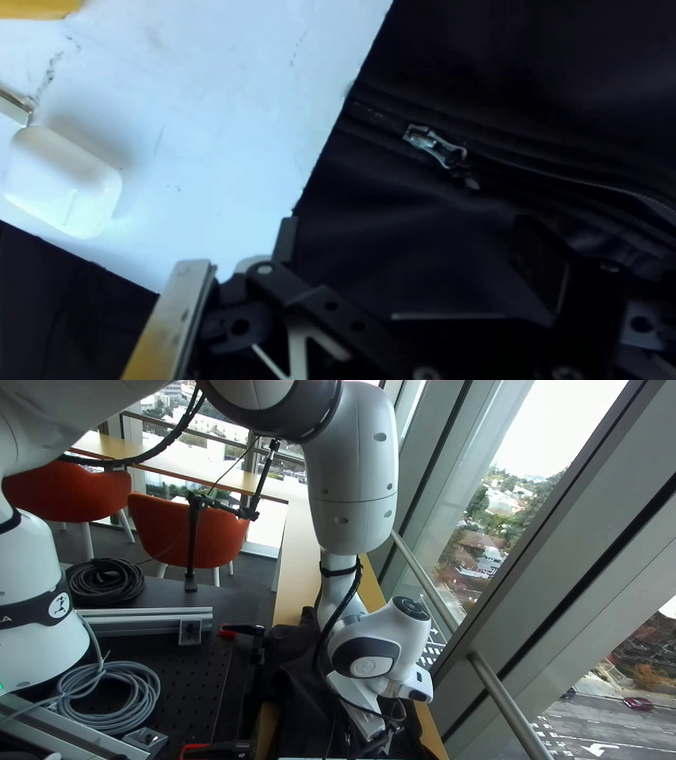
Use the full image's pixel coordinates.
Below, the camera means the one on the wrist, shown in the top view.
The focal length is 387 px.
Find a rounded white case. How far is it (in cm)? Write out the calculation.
Pixel: (64, 181)
Opposite edges: (37, 218), (79, 146)
Size in the image = √((79 - 37)² + (218 - 146)²) = 83 px
True size ≈ 3.9 cm
Distance from the camera = focal length · true size / size in the image = 387 · 3.9 / 83 = 18.2 cm
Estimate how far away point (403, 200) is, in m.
0.188
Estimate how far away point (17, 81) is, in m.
0.182
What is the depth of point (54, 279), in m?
0.213
